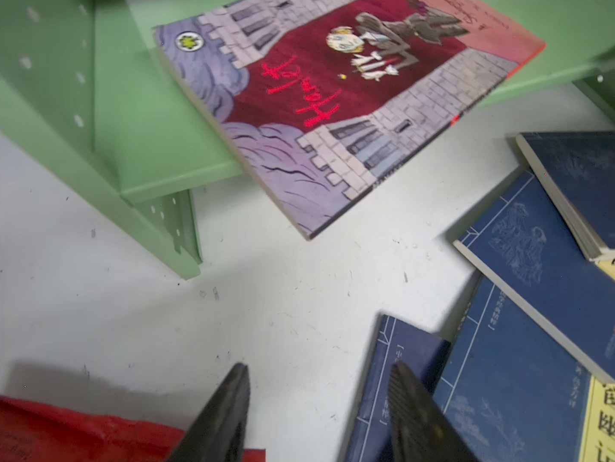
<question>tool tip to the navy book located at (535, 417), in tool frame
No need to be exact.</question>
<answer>Right: 141 millimeters, then down: 110 millimeters, then forward: 48 millimeters.</answer>
